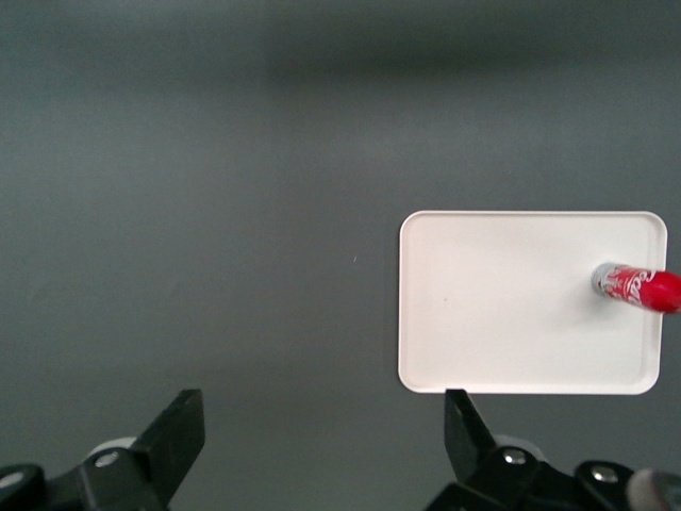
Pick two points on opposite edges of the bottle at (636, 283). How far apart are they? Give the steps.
Physical size ≈ 4.7 cm
Endpoints: (634, 305), (639, 268)
Size in pixels = √((639 - 634)² + (305 - 268)²) = 37 px
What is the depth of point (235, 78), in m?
0.593
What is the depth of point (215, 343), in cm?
62.2
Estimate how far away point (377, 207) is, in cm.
60.0
